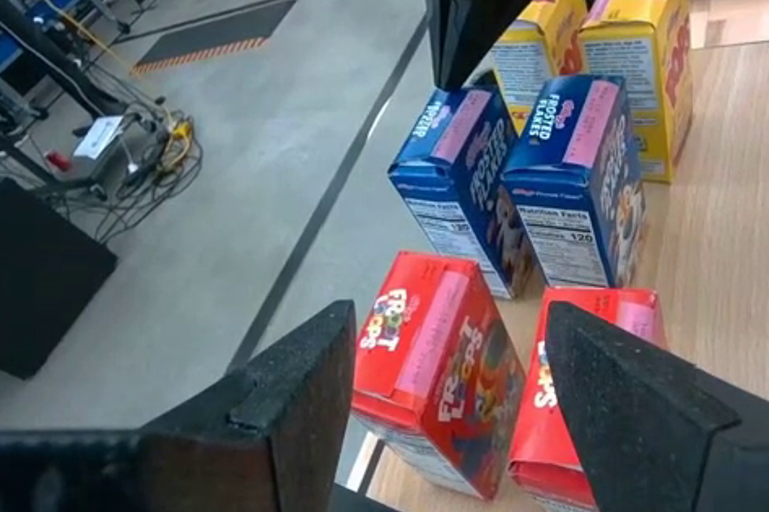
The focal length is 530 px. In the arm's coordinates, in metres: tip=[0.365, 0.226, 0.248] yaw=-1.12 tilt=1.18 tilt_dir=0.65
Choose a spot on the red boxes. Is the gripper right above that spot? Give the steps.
Red boxes: at (433, 364)
Going straight down, the gripper lands at: (550, 461)
Offset right in the picture ≈ -0.038 m
Offset up in the picture ≈ 0.044 m
Picture right, in the arm's axes = (cos(yaw), sin(yaw)) = (cos(-1.12), sin(-1.12)) = (0.436, -0.900)
Picture up, in the arm's axes = (-sin(yaw), cos(yaw)) = (0.900, 0.436)
Move = offset right · picture right + offset up · picture up = -0.038 · (0.436, -0.900) + 0.044 · (0.900, 0.436) = (0.023, 0.053) m
Target = tip + move = (0.365, 0.226) + (0.023, 0.053) = (0.388, 0.279) m
Length of the move = √(0.023² + 0.053²) = 0.058 m
Lined up (within 0.02 m)? 0.058 ≥ 0.02, so no
